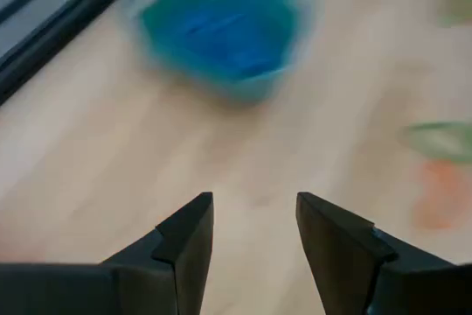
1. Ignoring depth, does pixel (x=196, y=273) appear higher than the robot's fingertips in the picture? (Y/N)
N.
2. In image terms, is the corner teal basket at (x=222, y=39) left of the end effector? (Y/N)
Y.
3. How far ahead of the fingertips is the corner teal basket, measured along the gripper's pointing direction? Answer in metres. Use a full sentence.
Moving straight along its axis, the tool tip reaches the level of the corner teal basket after 0.191 meters.
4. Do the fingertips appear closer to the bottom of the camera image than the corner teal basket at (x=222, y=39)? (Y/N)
Y.
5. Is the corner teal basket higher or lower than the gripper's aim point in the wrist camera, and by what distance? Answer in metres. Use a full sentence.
The gripper-frame vertical offset from the gripper line to the corner teal basket comes out to 0.071 meters up.
